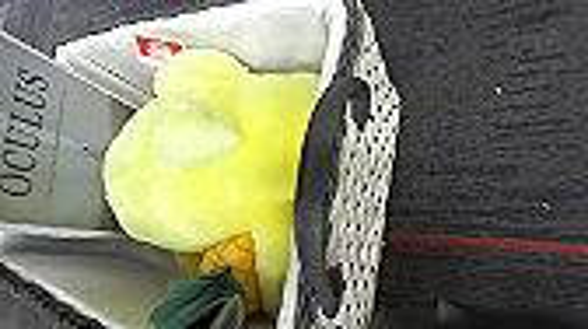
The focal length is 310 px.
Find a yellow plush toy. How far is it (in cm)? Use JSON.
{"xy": [201, 162], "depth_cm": 22.6}
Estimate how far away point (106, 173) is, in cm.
27.3
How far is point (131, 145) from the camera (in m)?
0.251
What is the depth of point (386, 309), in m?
0.297
